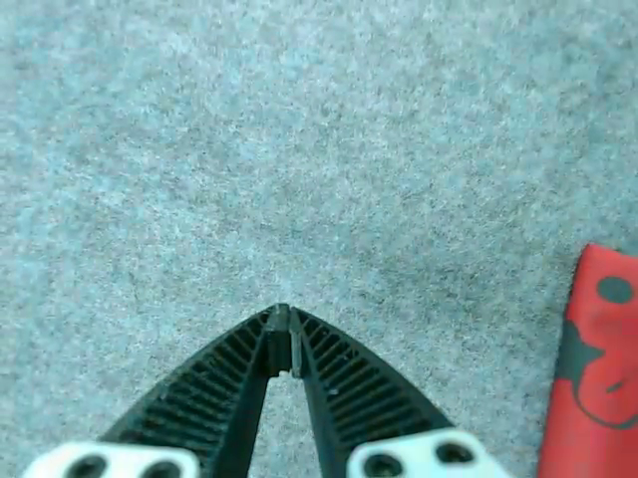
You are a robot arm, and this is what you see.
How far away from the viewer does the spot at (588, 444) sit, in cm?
15.9 centimeters
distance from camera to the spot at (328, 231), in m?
0.168 meters
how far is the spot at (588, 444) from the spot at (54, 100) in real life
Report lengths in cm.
22.9 centimeters
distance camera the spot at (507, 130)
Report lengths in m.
0.164 meters
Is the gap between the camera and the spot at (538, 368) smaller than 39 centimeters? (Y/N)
Y
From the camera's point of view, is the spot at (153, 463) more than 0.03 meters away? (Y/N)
Y
